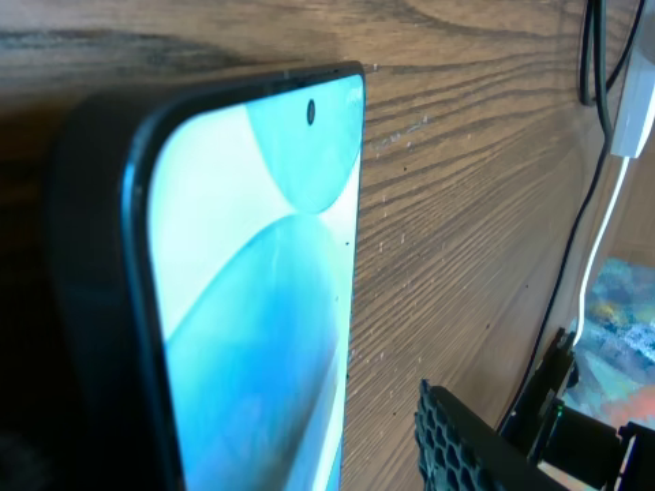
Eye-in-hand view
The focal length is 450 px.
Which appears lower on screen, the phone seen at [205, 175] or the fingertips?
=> the fingertips
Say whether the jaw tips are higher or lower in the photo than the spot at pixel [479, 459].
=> higher
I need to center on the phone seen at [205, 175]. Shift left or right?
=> left
